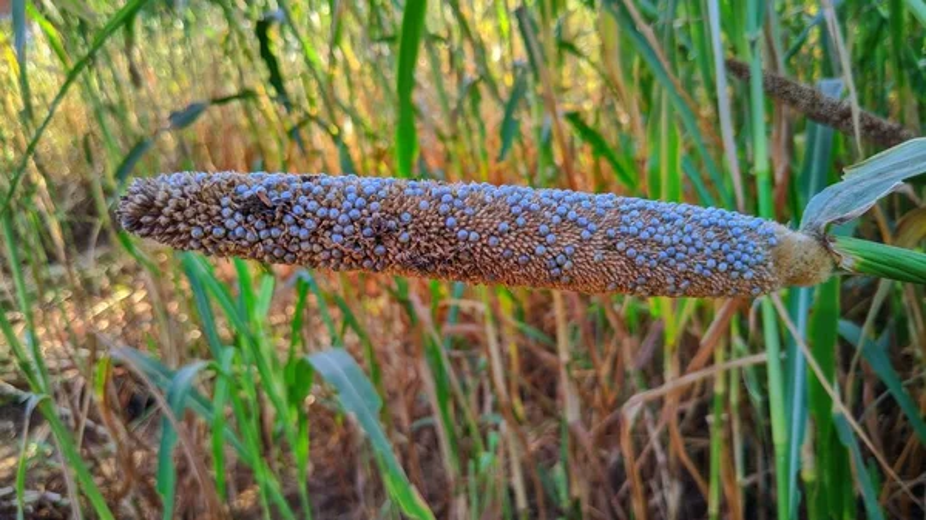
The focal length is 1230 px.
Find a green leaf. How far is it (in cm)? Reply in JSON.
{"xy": [270, 57], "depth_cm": 81.2}
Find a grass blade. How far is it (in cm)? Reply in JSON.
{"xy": [601, 148], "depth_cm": 80.4}
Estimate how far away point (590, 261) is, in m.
0.526
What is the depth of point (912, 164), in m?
0.540
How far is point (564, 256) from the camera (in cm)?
52.3
